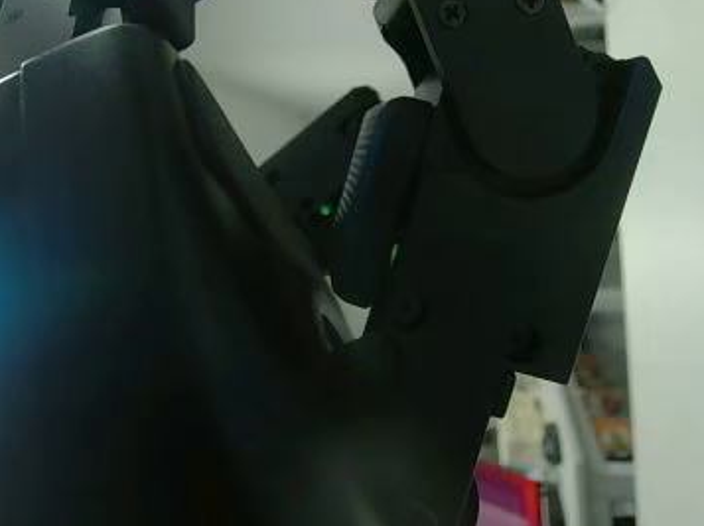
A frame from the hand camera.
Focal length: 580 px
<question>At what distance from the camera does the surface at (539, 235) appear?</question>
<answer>7.4 cm</answer>
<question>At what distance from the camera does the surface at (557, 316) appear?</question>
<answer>7.6 cm</answer>
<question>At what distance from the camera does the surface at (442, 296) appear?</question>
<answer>7.6 cm</answer>
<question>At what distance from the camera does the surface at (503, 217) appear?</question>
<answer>7.4 cm</answer>
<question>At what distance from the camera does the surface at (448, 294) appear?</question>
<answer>7.6 cm</answer>
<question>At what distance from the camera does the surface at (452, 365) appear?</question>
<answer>7.7 cm</answer>
